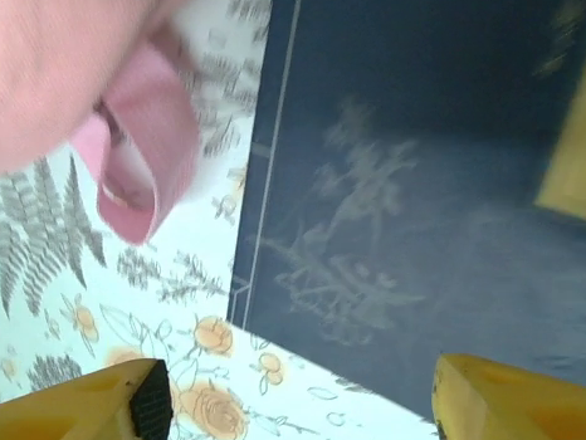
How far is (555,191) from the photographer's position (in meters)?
0.121

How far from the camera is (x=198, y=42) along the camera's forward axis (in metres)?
0.164

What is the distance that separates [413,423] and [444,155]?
9.9cm

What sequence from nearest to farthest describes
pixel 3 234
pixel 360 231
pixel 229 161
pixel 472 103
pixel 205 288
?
pixel 472 103 < pixel 360 231 < pixel 229 161 < pixel 205 288 < pixel 3 234

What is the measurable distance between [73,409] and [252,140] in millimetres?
104

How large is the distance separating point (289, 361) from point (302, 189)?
72mm

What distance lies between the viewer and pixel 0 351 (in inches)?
10.76

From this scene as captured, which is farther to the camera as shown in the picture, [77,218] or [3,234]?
[3,234]

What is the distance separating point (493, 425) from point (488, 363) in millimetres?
18

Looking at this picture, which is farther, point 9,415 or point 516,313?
point 516,313

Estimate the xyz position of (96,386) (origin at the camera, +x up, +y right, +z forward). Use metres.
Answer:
(-0.027, -0.032, 0.080)

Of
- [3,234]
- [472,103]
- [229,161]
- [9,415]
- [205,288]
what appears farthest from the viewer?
[3,234]

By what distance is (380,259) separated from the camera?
0.149 meters

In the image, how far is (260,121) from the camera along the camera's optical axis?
0.508 ft

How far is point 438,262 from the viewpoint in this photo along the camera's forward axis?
0.141 m

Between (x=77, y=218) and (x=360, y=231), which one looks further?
(x=77, y=218)

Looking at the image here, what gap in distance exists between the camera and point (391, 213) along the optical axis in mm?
143

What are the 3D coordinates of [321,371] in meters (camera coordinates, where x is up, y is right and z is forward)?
(-0.056, 0.010, 0.184)

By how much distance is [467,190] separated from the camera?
13.1 cm

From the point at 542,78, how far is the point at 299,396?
0.460 ft

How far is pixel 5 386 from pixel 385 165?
10.30 inches

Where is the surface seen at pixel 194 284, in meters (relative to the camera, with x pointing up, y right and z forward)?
(-0.026, -0.039, 0.198)

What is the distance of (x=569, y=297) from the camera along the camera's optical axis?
12.8 cm
